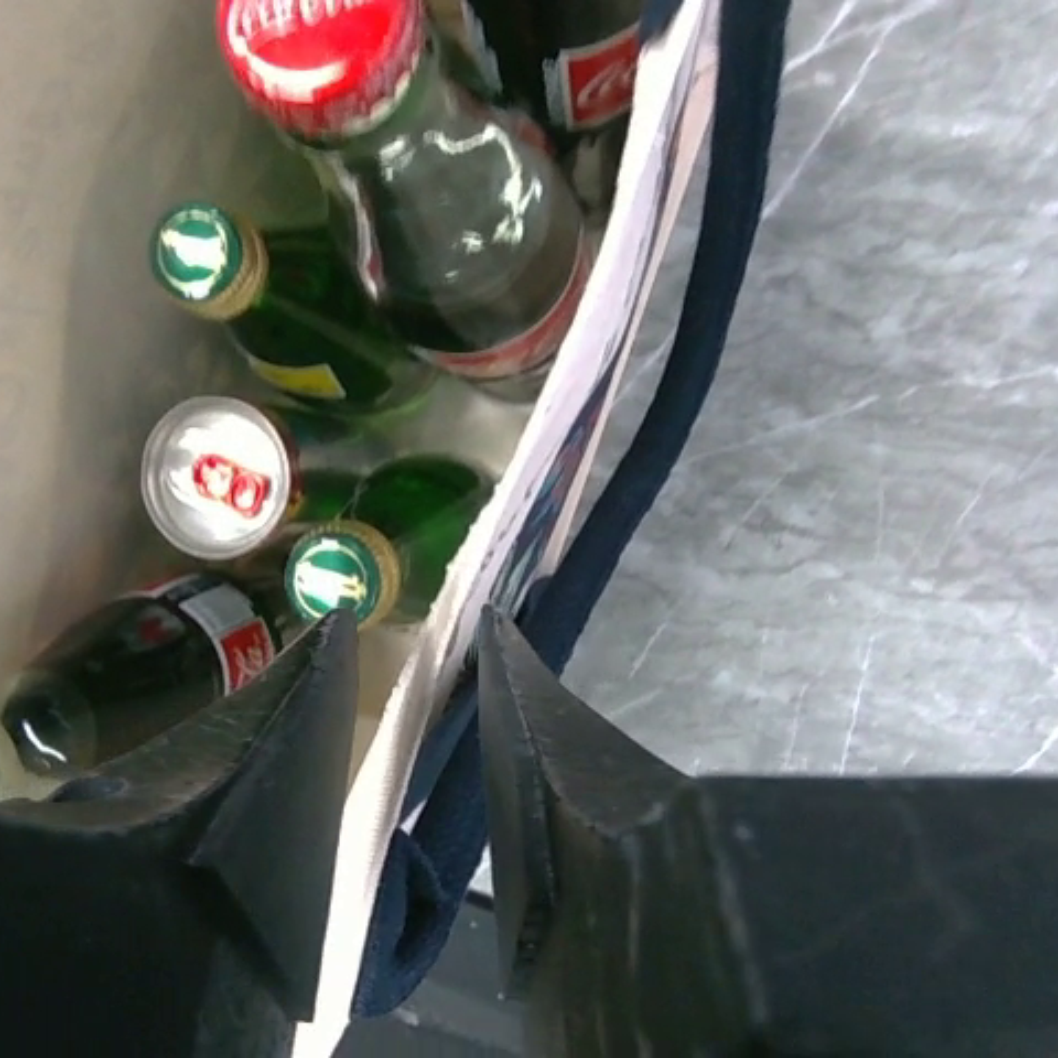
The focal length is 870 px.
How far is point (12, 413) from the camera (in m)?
0.245
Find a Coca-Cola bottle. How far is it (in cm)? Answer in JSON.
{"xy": [455, 219], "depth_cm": 17.1}
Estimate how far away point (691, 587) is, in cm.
38.2
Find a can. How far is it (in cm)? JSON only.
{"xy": [239, 474], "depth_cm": 27.6}
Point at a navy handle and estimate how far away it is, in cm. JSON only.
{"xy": [430, 865], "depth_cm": 15.3}
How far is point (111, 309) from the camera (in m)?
0.275
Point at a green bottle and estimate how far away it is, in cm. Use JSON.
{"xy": [303, 320], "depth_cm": 27.1}
